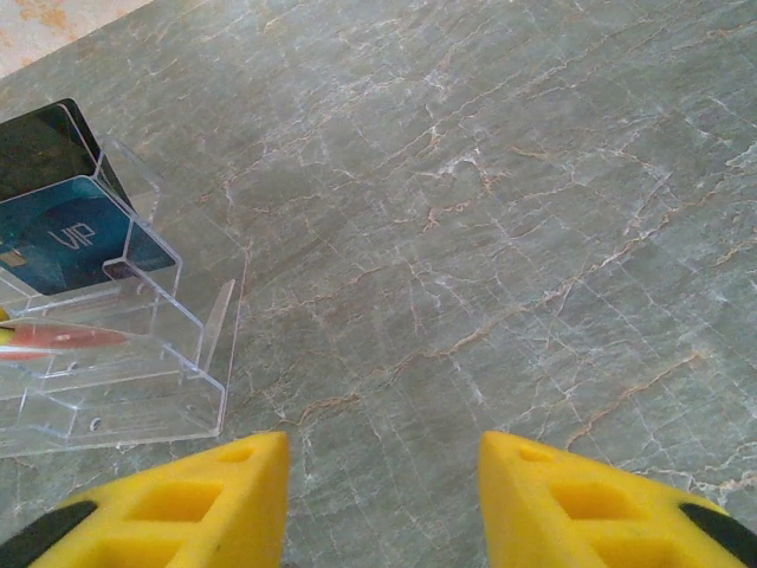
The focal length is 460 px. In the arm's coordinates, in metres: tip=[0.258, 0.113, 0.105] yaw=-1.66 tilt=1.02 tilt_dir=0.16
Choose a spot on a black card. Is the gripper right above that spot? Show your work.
Black card: at (43, 148)
Where the gripper would land: (480, 492)
Offset right in the picture ≈ -0.146 m
Offset up in the picture ≈ 0.127 m
Picture right, in the arm's axes = (cos(yaw), sin(yaw)) = (cos(-1.66), sin(-1.66)) = (-0.089, -0.996)
Picture up, in the arm's axes = (-sin(yaw), cos(yaw)) = (0.996, -0.089)
Move = offset right × picture right + offset up × picture up = -0.146 × (-0.089, -0.996) + 0.127 × (0.996, -0.089) = (0.139, 0.134) m
New position = tip + move = (0.258, 0.113) + (0.139, 0.134) = (0.397, 0.247) m
Length of the move = √(0.139² + 0.134²) = 0.193 m
Lined up (within 0.02 m)? 0.193 ≥ 0.02, so no
